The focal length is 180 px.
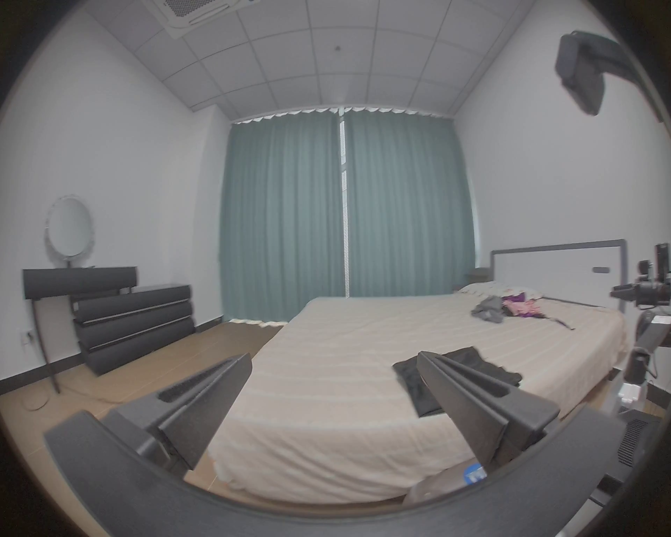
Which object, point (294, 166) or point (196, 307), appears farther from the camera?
point (294, 166)

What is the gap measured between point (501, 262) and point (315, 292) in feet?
6.863

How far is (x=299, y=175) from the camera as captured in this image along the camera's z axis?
203.6 centimetres

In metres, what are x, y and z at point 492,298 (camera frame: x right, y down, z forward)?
(0.907, 0.172, 0.832)

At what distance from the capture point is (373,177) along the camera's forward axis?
6.548 ft

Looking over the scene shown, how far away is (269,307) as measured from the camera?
6.849 feet

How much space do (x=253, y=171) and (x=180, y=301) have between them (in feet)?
5.829

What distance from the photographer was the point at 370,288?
202.1cm

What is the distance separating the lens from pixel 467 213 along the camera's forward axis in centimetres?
194.5

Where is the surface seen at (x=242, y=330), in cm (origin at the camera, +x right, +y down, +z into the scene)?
(-106.7, 71.1, 188.4)

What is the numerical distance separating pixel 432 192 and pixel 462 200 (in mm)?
431

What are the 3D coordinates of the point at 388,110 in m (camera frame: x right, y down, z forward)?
(0.744, -2.225, 1.982)

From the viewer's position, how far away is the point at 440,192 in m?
1.957

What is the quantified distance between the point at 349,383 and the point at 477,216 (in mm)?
2476

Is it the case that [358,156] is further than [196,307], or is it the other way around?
[358,156]

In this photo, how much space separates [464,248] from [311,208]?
1.949m

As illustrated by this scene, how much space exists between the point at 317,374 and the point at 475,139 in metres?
2.882

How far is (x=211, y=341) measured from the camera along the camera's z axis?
4.955 feet

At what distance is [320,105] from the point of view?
1974mm

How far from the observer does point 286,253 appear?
205.6 centimetres
